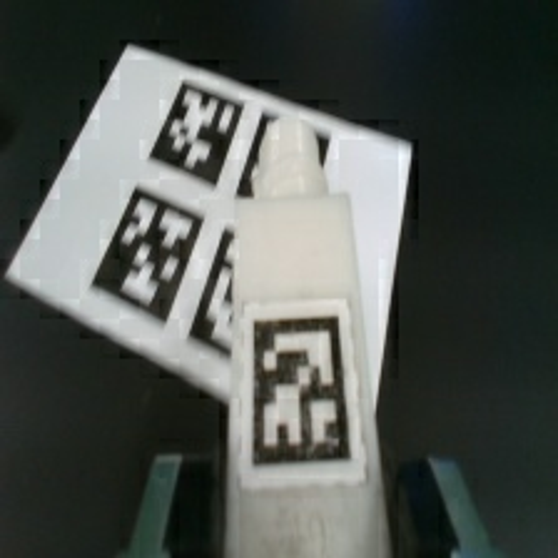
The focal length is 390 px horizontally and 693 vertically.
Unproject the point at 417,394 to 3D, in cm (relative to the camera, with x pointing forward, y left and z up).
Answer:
(18.9, -6.4, -3.2)

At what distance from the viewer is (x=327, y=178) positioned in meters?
0.24

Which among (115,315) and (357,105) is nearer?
(115,315)

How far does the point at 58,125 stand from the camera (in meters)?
0.26

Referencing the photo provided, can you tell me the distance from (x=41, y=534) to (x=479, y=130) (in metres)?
0.27

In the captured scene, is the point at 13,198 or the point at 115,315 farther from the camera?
the point at 13,198

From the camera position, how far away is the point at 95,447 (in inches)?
7.37

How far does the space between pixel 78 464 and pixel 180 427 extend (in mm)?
48

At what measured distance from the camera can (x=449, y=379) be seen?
0.628 feet

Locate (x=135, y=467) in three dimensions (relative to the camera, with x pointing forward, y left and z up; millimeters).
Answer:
(183, 68, -50)

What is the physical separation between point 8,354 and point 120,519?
0.09 metres

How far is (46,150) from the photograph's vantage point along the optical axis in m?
0.26

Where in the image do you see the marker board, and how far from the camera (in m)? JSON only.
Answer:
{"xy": [150, 200], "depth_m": 0.238}

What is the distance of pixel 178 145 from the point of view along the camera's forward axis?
25.3 centimetres

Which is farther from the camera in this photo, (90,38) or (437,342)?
(90,38)

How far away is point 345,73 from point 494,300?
0.13 metres

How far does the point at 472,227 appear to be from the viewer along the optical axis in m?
0.22

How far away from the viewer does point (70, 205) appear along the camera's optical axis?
0.24 m

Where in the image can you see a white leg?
(295, 300)
